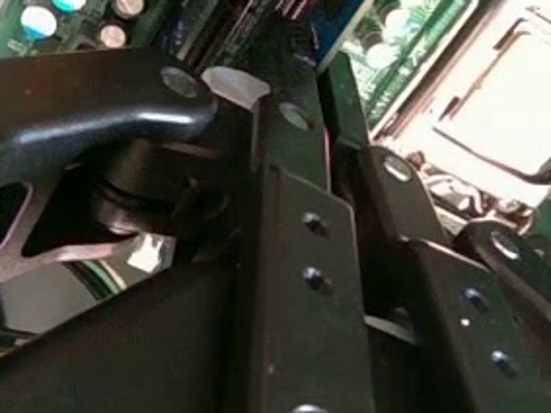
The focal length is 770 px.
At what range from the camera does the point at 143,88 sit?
0.349 ft

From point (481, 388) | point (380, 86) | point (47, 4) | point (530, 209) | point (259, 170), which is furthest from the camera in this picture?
point (530, 209)

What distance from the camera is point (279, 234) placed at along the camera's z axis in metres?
0.090

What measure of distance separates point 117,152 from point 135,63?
0.049ft

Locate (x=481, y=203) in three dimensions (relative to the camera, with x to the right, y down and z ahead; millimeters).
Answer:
(54, -1, 205)

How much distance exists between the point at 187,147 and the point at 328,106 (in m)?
0.040

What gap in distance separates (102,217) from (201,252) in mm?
15

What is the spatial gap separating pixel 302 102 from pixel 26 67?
4.8 centimetres

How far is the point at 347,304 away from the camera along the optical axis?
0.085 m

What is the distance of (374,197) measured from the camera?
11.7cm

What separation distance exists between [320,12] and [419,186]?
0.055 metres

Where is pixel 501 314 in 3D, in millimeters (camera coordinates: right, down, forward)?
(27, 13, 96)

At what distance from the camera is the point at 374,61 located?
0.181 metres

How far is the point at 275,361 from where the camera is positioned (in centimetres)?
7.3

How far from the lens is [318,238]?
3.67 inches

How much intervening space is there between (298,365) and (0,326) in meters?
0.189

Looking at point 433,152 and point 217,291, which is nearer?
point 217,291

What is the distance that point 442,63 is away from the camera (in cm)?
18.0

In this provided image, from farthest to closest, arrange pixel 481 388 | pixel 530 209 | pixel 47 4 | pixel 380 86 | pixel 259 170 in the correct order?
pixel 530 209
pixel 380 86
pixel 47 4
pixel 259 170
pixel 481 388

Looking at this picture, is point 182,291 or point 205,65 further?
point 205,65

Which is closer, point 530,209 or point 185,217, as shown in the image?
point 185,217

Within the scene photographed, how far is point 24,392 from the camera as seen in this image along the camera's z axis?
6.6 cm

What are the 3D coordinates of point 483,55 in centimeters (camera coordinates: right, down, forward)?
(4.8, -3.5, 17.8)
